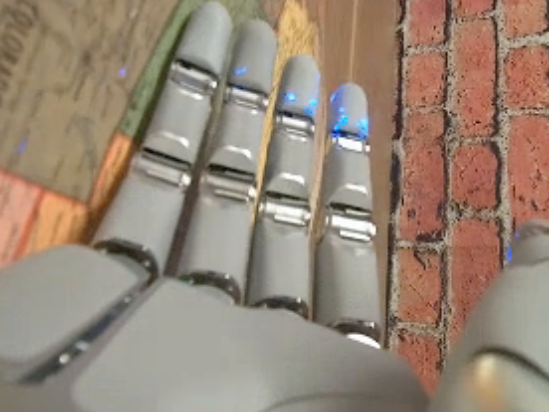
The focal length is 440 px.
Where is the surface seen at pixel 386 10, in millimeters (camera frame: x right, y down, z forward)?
(170, -269, 643)

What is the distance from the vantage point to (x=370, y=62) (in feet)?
1.807

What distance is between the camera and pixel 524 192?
51.6cm

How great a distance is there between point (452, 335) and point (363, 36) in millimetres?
350

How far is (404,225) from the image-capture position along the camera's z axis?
1.902 feet

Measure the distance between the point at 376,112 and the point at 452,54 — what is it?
6.63 inches

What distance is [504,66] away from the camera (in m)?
0.582

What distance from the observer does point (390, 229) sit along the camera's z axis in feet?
1.928

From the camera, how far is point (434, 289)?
0.534 meters

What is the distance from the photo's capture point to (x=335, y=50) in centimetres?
44.3

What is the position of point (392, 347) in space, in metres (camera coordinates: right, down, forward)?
(0.149, 0.162, 0.536)

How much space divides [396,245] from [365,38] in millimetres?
249

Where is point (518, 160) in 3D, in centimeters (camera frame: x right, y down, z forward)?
(31.2, -5.4, 53.1)

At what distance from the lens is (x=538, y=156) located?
1.711 feet

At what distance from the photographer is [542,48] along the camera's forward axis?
1.849ft
